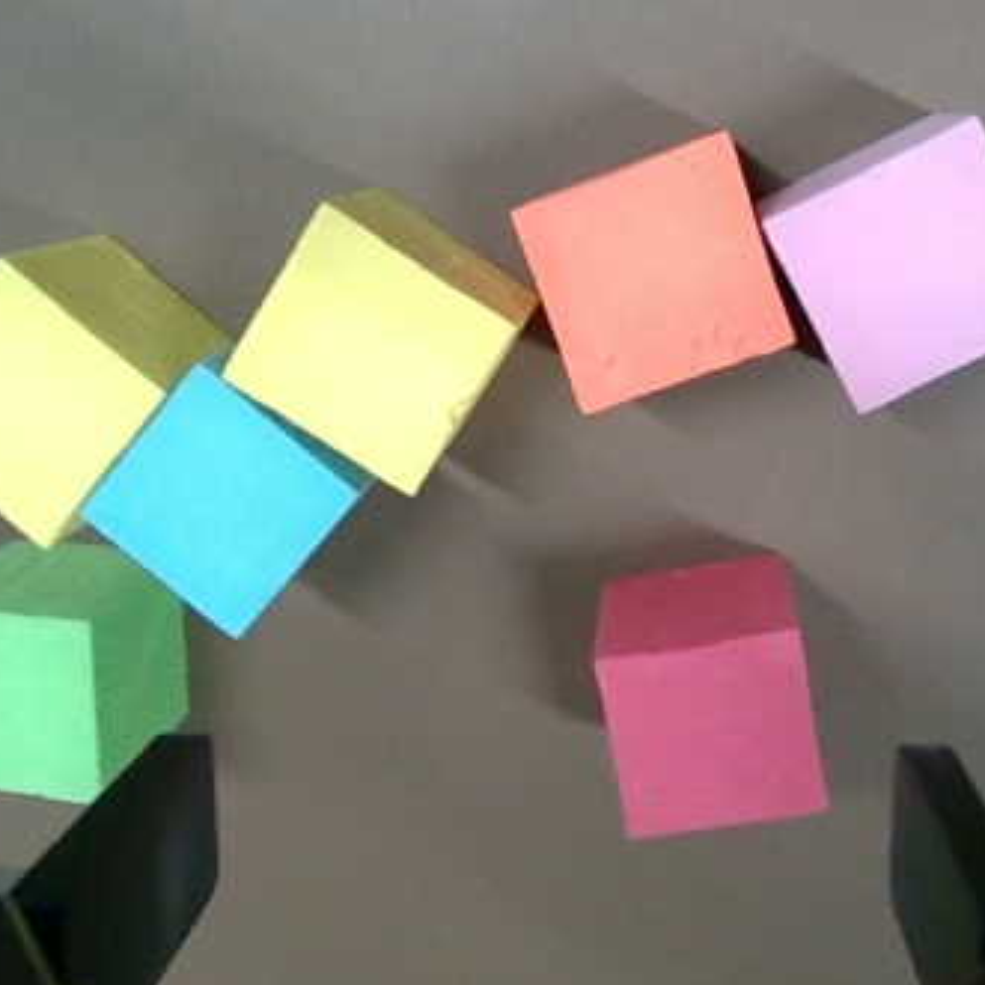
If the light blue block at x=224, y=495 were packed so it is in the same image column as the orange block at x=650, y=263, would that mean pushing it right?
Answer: yes
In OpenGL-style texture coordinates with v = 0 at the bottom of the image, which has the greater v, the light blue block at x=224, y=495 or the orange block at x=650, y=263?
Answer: the orange block
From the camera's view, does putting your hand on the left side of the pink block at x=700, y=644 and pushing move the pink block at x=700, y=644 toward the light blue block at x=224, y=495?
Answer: no
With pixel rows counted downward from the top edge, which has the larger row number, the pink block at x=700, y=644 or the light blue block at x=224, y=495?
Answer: the pink block
